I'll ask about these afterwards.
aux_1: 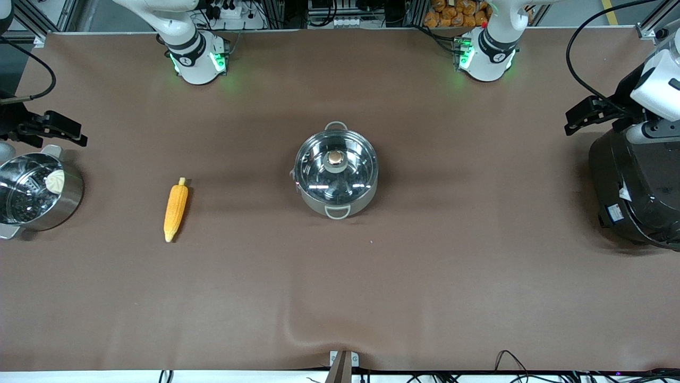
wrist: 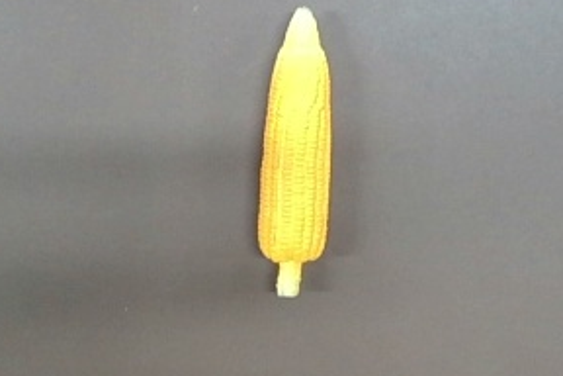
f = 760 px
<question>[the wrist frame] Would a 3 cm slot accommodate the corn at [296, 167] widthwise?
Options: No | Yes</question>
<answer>No</answer>
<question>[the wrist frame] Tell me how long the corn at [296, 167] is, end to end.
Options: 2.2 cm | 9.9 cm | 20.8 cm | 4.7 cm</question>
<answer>20.8 cm</answer>
